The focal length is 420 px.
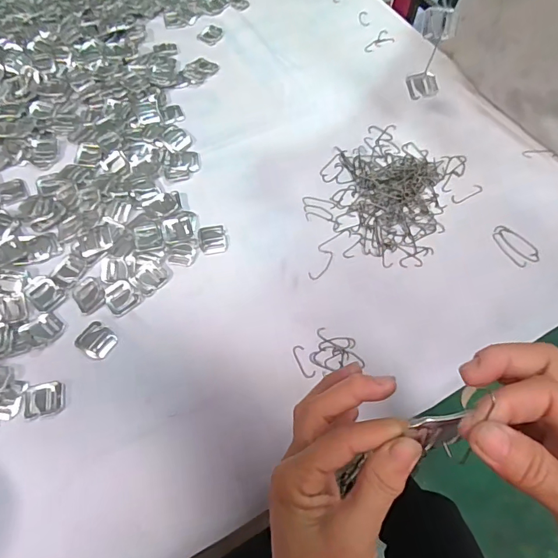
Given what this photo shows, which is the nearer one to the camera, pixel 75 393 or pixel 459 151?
pixel 75 393

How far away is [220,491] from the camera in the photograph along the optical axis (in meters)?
0.360

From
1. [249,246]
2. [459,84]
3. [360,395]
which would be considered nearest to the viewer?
[360,395]

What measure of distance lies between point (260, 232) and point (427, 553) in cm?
38.9

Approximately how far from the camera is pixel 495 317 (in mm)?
439

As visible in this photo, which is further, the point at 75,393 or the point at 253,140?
the point at 253,140

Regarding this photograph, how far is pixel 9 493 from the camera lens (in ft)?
1.143

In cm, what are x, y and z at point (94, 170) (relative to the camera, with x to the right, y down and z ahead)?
(-22.5, -13.2, 51.5)

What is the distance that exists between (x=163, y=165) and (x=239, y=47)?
251 millimetres

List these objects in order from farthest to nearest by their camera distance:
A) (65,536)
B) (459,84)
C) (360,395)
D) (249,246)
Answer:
(459,84) > (249,246) > (65,536) > (360,395)

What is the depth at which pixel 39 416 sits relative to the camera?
37.8cm

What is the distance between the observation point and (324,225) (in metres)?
0.485

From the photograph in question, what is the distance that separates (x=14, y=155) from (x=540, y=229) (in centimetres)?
63.4

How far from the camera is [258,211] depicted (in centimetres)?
49.2

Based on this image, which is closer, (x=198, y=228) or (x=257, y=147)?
(x=198, y=228)

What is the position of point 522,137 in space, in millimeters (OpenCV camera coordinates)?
(317, -184, 552)

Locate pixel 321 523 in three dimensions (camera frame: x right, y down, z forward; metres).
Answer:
(0.020, 0.117, 0.202)

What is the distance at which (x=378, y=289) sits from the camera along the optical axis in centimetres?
44.7

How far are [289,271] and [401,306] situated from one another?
0.121 meters

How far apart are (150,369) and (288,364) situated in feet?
0.430

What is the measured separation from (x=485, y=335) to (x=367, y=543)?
0.287 metres

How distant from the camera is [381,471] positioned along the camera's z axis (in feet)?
0.667

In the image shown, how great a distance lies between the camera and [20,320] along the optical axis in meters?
0.417
